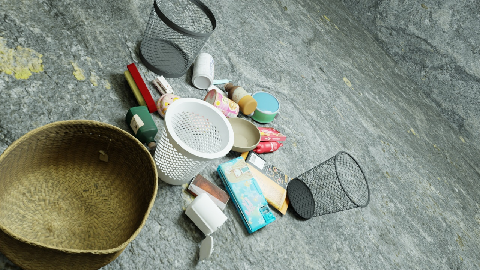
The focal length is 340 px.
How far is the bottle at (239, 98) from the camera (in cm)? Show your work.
Edges: (226, 83), (253, 111)
Actual size ~ 14.9 cm
Size in pixels = sqrt((253 - 226)**2 + (111 - 83)**2) = 39 px
Distance from the camera = focal length * actual size / size in pixels = 340 * 14.9 / 39 = 129.9 cm
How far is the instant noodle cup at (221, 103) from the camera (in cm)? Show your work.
Edges: (206, 93), (237, 114)
Actual size ~ 13.3 cm
Size in pixels = sqrt((237 - 206)**2 + (114 - 93)**2) = 37 px
Distance from the camera = focal length * actual size / size in pixels = 340 * 13.3 / 37 = 122.2 cm
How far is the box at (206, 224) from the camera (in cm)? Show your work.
Edges: (194, 198), (211, 253)
Actual size ~ 15.5 cm
Size in pixels = sqrt((211 - 194)**2 + (253 - 198)**2) = 58 px
Distance from the camera = focal length * actual size / size in pixels = 340 * 15.5 / 58 = 90.9 cm
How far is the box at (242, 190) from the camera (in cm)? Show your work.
Edges: (228, 161), (262, 227)
Actual size ~ 23.0 cm
Size in pixels = sqrt((262 - 228)**2 + (227 - 161)**2) = 74 px
Distance from the camera = focal length * actual size / size in pixels = 340 * 23.0 / 74 = 105.7 cm
